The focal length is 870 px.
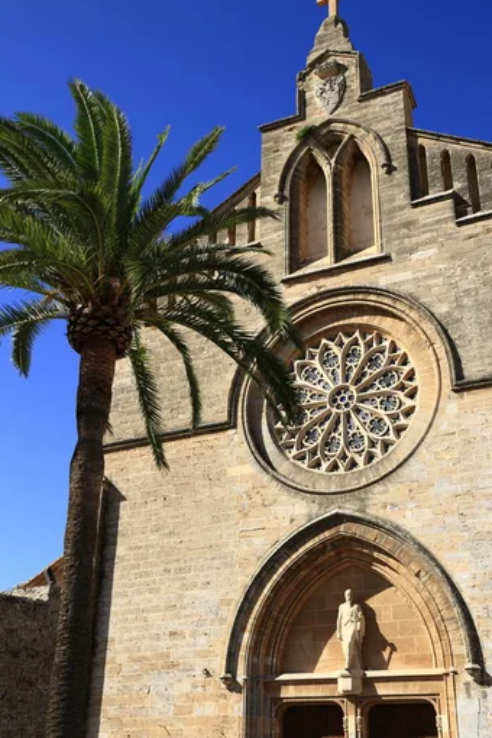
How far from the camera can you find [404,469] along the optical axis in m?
13.5

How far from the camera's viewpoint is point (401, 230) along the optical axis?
15.3 meters

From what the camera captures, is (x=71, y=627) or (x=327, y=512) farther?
(x=327, y=512)

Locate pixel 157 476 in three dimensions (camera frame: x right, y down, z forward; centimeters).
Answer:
(-161, 195, 1580)

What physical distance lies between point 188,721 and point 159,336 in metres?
7.18

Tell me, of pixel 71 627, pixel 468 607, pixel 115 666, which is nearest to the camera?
pixel 71 627

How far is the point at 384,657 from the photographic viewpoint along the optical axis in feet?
42.9

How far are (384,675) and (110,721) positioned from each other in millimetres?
4622

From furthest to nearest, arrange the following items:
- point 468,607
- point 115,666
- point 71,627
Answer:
1. point 115,666
2. point 468,607
3. point 71,627

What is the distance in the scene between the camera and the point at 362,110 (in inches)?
664

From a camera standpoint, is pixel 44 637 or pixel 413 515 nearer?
pixel 413 515

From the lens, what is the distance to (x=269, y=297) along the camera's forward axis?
38.5 feet

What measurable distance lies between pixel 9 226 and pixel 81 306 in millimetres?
1309

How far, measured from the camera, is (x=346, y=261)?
619 inches

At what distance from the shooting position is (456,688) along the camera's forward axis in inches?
470

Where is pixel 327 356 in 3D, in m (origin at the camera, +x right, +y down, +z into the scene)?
(1.46, -0.22, 15.49)

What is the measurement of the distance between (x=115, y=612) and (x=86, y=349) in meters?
6.05

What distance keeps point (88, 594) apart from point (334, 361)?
22.5 feet

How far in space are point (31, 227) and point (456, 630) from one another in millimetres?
7886

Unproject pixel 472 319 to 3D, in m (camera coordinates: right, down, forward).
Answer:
(3.63, -0.80, 13.89)

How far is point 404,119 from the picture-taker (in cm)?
1625

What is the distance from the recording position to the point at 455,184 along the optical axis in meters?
15.3

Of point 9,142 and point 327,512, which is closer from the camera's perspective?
point 9,142
